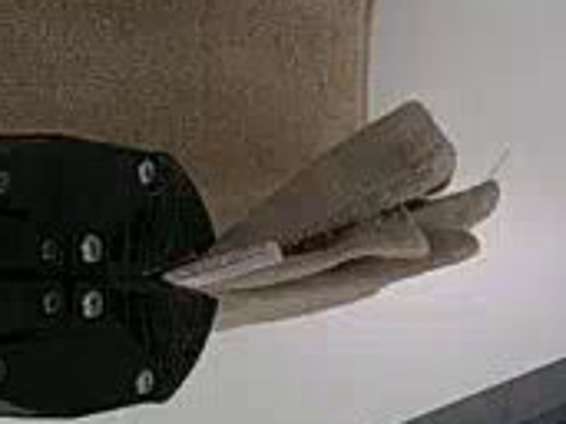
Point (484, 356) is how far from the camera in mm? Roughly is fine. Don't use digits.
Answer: Four hundred sixty-eight millimetres.
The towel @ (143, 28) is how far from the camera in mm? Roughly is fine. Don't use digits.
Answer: Three hundred one millimetres.
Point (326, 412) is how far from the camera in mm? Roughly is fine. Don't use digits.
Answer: Four hundred thirty-four millimetres.
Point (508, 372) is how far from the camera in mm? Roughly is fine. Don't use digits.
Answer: Four hundred eighty-six millimetres.
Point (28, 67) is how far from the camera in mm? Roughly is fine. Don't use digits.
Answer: Two hundred ninety-one millimetres.
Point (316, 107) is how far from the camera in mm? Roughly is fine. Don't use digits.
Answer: Three hundred thirty-seven millimetres.
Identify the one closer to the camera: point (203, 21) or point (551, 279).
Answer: Point (203, 21).
